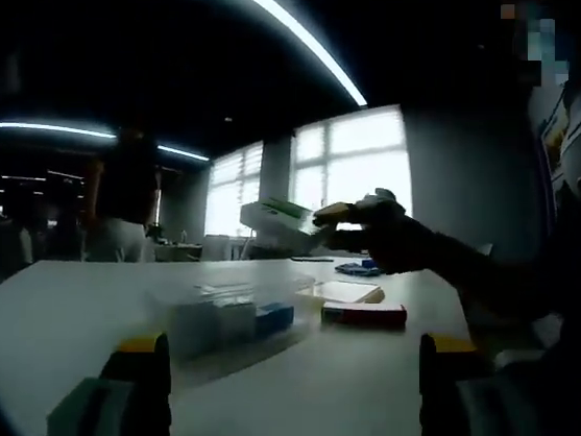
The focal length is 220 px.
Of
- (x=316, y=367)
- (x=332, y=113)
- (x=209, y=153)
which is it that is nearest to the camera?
(x=316, y=367)

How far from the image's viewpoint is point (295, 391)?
14.4 centimetres

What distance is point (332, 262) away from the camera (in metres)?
1.419

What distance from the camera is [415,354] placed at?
0.190m

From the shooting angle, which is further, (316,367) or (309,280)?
(309,280)

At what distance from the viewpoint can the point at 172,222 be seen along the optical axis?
5277mm

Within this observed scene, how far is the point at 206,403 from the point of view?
0.377 feet

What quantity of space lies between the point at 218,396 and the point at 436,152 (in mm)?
2563

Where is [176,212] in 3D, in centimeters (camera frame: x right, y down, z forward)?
(-295.1, -18.6, 518.3)

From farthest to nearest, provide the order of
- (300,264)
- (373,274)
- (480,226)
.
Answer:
1. (480,226)
2. (300,264)
3. (373,274)

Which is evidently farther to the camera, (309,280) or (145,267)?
(145,267)

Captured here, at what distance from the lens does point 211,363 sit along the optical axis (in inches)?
7.00

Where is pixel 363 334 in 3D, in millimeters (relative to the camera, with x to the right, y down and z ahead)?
(103, 163, 267)

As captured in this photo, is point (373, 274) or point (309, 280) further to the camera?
point (373, 274)

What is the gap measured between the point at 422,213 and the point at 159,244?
3.822m

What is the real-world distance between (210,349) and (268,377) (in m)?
0.076

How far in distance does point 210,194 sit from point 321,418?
462.4cm

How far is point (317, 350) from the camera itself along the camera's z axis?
22.4cm

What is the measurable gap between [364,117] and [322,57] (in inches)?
45.21

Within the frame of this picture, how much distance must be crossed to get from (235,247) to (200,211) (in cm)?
185.8

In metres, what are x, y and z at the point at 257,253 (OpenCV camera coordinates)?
(-0.452, 0.482, 2.919)

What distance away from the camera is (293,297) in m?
0.314

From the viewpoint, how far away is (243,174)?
3779mm
